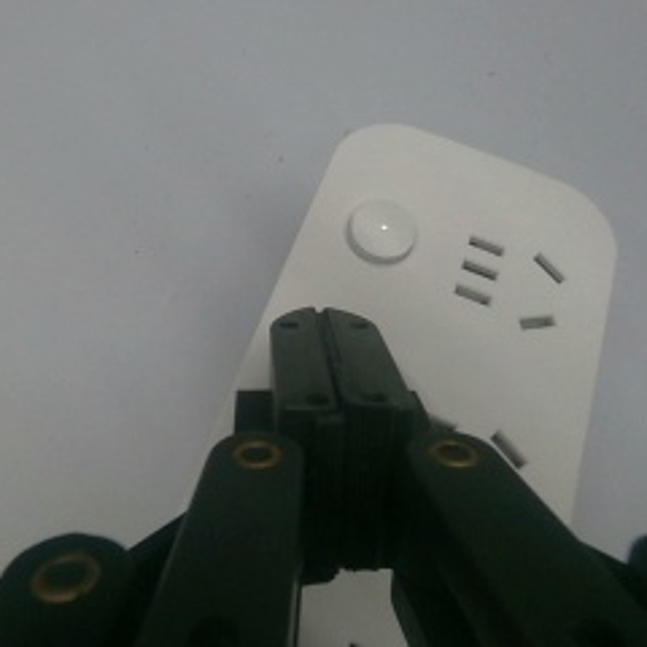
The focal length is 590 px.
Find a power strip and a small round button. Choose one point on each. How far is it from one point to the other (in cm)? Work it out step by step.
Power strip: at (454, 246), depth ≈ 12.7 cm
Small round button: at (381, 225), depth ≈ 12.6 cm
Gap across the image ≈ 1.7 cm
Depth gap = 12.7 - 12.6 = 0.1 cm
Straight-line distance = √(gap across the image² + depth gap²) = √(1.7² + 0.1²) = 1.7 cm
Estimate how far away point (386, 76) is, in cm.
18.7
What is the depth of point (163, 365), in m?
0.147
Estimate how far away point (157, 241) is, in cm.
15.9
